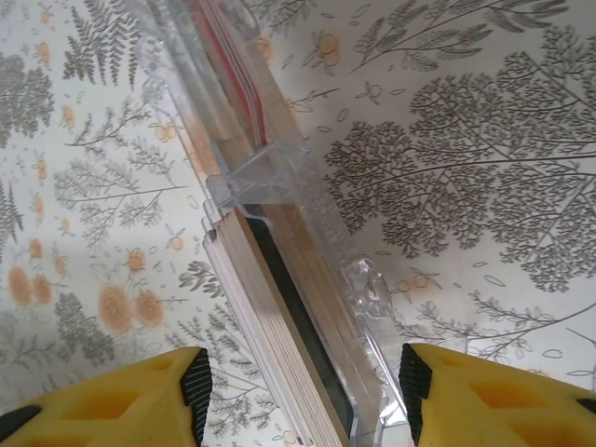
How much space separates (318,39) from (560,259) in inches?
6.13

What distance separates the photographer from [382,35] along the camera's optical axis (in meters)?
0.17

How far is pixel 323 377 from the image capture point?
0.12 metres

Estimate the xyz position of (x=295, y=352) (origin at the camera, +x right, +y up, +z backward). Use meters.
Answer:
(-0.002, -0.040, -0.113)

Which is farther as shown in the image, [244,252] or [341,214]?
[341,214]

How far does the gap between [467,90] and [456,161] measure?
0.103 ft

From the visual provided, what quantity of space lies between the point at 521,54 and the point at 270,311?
14.6 centimetres

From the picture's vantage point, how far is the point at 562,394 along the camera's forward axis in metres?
0.06

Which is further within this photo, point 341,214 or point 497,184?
point 341,214

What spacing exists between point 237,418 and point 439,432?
21.6 centimetres

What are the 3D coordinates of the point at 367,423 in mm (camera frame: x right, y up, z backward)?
(23, -68, -123)

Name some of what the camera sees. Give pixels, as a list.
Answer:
- red-edged card (228, 65)
- divider (256, 171)

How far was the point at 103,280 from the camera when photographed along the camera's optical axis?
0.30 meters

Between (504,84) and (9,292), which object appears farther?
(9,292)

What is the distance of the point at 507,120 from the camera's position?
15.6cm

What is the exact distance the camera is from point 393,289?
189mm

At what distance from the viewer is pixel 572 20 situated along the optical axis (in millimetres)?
142

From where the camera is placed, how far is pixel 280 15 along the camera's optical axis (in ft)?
0.65
